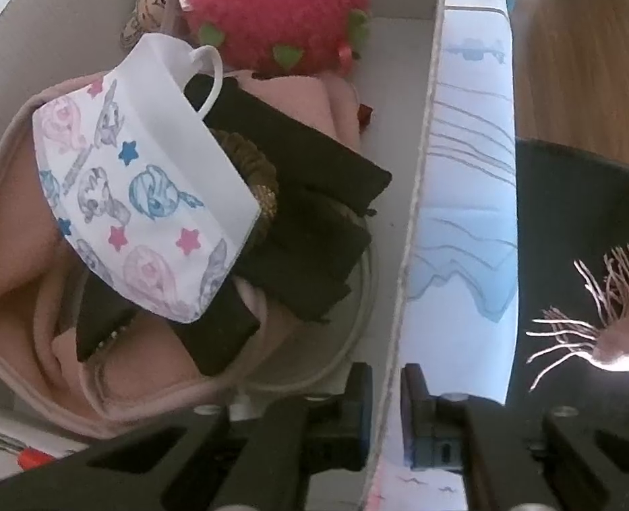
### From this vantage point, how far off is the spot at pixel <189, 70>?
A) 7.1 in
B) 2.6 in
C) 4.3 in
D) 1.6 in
A) 7.1 in

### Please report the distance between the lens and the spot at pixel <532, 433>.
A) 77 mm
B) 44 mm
A) 77 mm

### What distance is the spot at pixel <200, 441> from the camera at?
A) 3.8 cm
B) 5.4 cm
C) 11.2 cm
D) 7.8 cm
D) 7.8 cm

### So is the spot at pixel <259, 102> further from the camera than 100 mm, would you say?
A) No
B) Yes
B) Yes

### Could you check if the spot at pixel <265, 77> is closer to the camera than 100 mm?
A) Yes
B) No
B) No

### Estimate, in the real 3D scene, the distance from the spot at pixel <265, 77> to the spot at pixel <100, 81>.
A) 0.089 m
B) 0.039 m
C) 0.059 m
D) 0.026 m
A) 0.089 m

